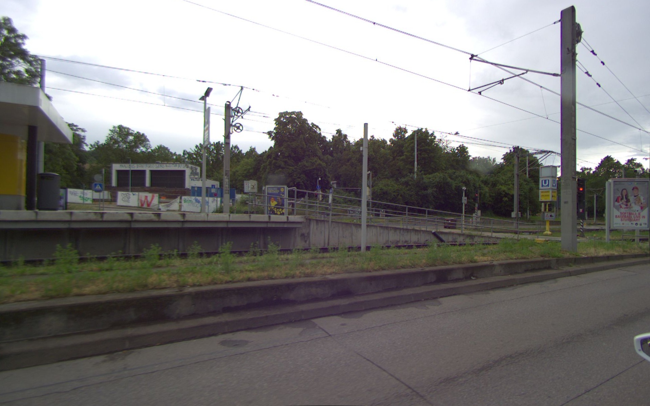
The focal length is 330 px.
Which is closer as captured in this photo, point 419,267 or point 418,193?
point 419,267

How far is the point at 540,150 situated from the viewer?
3214cm

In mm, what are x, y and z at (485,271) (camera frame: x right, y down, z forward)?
(3366, 1362, 7100)

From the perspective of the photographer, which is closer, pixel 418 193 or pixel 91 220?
pixel 91 220

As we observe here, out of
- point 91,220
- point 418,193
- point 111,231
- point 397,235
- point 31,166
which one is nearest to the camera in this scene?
point 91,220

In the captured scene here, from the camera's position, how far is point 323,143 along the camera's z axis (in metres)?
62.9

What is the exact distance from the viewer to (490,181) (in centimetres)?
4939

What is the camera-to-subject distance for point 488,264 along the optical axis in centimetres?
719

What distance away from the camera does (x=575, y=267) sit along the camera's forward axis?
8446 mm

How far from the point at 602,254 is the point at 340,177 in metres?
43.9

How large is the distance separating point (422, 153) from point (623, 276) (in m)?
44.4

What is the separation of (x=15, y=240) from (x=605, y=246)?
16.4 m

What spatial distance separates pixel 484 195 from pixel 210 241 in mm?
47177

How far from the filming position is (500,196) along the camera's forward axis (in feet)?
163

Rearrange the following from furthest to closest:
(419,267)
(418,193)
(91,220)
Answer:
1. (418,193)
2. (91,220)
3. (419,267)

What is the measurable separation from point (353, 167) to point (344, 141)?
41.0ft

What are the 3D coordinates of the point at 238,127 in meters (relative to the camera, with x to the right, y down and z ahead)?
(-5.27, -4.48, 19.83)

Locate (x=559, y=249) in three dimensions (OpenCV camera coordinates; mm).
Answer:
(6512, 1187, 9377)

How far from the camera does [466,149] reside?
206 feet

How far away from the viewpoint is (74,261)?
16.0ft

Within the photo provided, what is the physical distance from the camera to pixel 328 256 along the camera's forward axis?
6.15 m

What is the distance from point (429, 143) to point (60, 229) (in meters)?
49.5

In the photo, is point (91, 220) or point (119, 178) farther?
point (119, 178)
